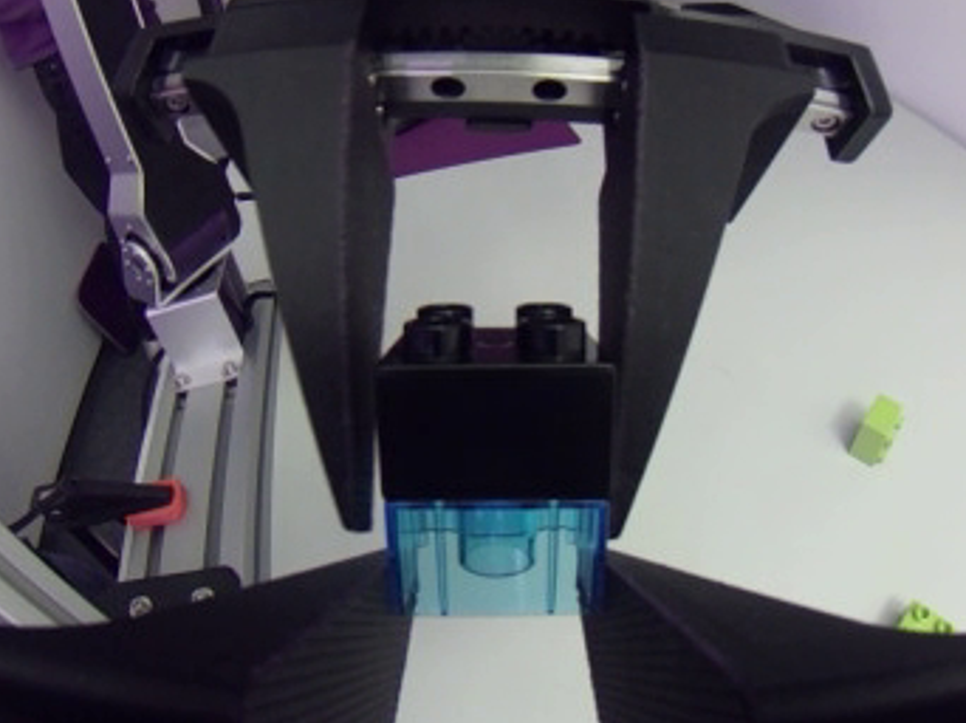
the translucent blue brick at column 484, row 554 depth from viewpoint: 9.6 cm.
